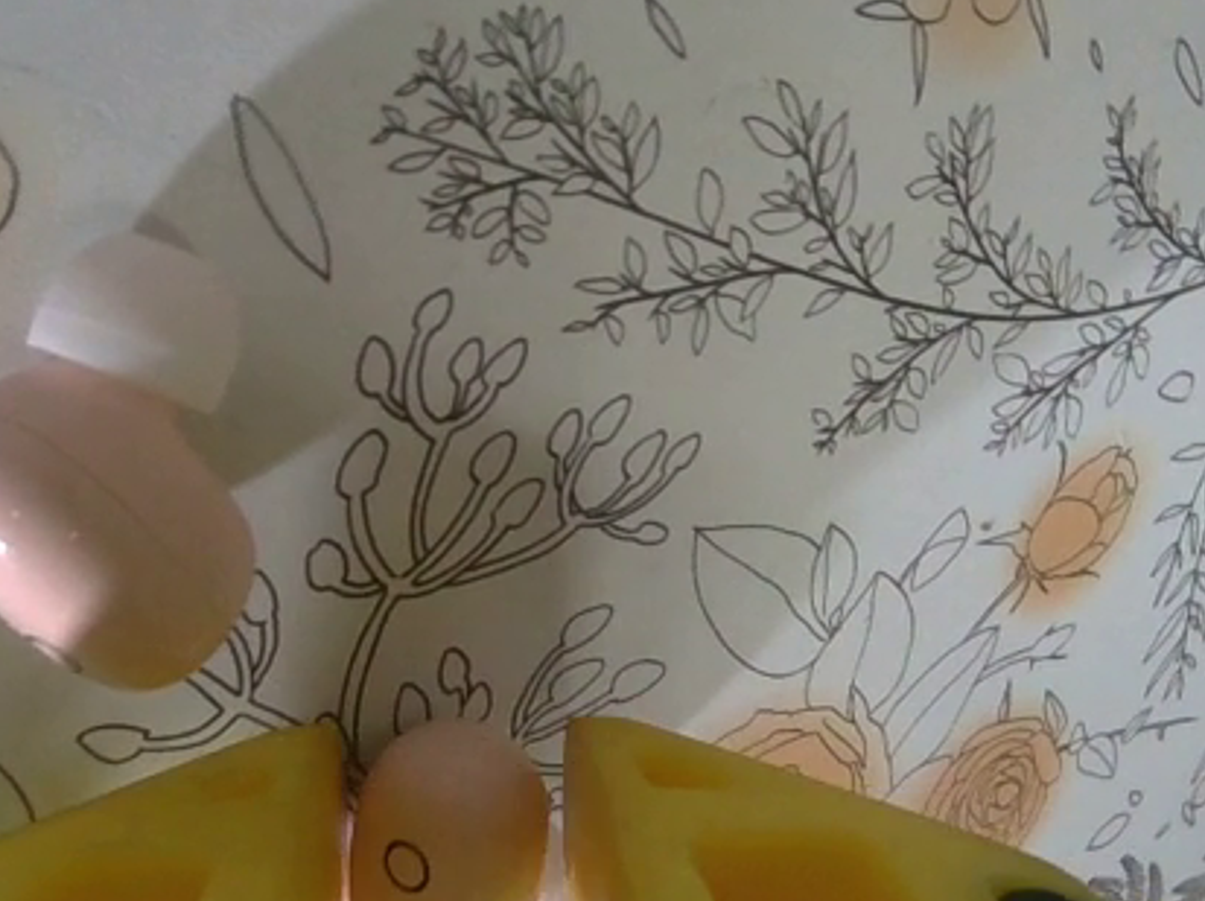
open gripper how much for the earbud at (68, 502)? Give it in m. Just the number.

0.018

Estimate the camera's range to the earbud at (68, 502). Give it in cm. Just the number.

6.4

